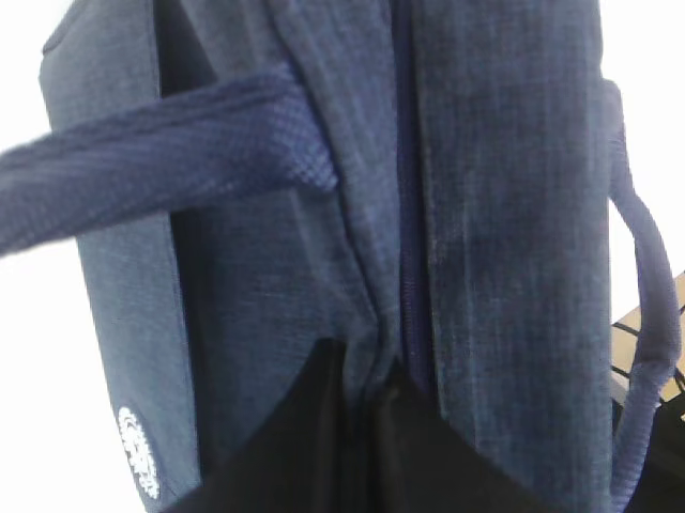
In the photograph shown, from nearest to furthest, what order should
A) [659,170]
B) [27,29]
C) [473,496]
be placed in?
[473,496] → [27,29] → [659,170]

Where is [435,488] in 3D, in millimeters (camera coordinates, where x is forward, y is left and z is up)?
(65, -11, -31)

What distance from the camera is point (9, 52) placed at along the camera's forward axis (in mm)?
247

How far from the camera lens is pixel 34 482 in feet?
0.871

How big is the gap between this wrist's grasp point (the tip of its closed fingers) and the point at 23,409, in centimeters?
21.8

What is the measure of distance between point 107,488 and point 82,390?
5.5cm

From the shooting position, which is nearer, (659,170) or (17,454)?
(17,454)

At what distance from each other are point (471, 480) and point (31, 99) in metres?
0.264

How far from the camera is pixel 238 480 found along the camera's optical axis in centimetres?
6.7

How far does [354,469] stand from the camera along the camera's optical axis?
0.093m

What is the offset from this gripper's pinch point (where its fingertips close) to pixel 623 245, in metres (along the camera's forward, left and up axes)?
(0.258, -0.197, 0.031)

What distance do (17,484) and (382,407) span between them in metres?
0.260

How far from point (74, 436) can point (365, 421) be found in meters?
0.234

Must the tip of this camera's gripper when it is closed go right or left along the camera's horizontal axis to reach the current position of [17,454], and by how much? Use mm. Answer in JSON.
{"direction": "left", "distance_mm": 163}

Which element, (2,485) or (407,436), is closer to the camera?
(407,436)

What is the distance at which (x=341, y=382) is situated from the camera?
9.7 cm

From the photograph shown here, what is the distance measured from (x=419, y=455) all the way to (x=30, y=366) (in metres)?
0.250

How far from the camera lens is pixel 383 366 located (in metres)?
0.099

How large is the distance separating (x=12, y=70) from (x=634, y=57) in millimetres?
375

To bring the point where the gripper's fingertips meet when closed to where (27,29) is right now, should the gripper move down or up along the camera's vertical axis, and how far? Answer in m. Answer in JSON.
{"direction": "up", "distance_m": 0.134}

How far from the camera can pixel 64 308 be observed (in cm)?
26.3

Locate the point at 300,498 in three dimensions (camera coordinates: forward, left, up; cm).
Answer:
(6.3, 0.5, -3.1)

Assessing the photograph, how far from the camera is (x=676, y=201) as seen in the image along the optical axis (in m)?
0.387

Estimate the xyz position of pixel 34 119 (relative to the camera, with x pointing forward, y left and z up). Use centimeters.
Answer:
(25.2, 14.6, 5.7)

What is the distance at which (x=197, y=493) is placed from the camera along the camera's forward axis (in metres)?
0.064

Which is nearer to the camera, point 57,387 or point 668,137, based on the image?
point 57,387

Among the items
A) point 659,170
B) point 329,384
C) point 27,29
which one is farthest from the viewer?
point 659,170
